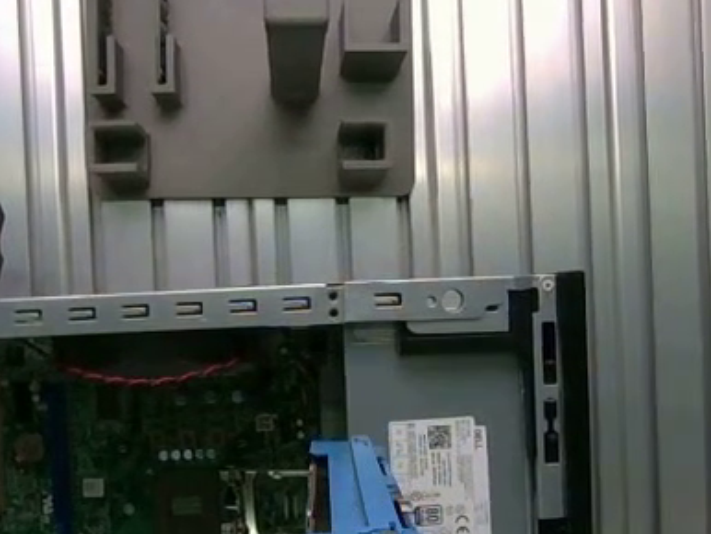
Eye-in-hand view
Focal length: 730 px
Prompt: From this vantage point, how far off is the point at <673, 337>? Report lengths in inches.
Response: 19.4 in.

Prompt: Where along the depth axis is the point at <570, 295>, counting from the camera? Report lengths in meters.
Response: 0.310 m.

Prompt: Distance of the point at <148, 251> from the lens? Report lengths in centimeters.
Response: 46.7 cm.

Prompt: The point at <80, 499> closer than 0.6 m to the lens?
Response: Yes.

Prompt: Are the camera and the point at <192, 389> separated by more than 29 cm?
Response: Yes.

